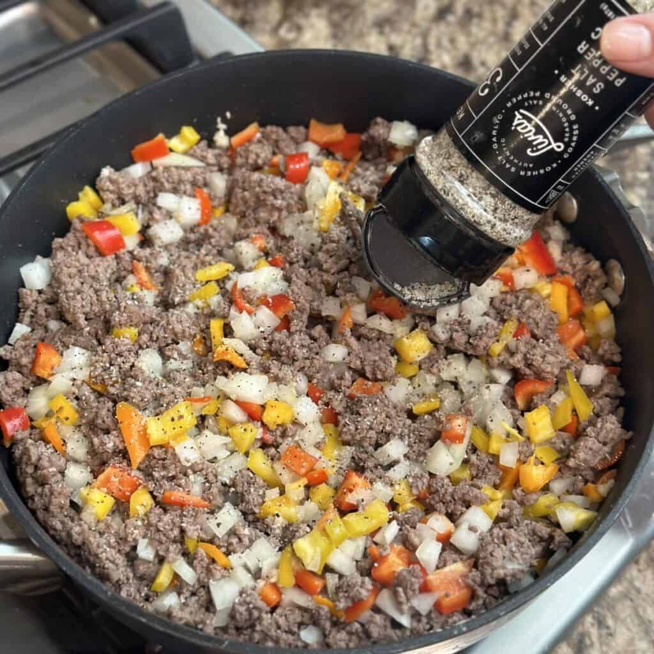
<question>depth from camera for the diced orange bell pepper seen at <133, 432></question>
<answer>about 50.0 cm</answer>
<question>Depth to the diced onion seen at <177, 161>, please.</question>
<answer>about 58.6 cm</answer>
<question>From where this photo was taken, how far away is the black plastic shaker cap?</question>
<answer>about 48.6 cm</answer>
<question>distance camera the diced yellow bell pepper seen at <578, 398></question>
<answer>about 52.8 cm</answer>
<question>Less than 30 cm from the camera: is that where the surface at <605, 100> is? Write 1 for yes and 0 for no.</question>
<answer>0</answer>
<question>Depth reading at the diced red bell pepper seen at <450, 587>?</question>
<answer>about 47.5 cm</answer>
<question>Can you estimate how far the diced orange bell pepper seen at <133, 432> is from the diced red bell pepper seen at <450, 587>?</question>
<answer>about 14.0 cm</answer>
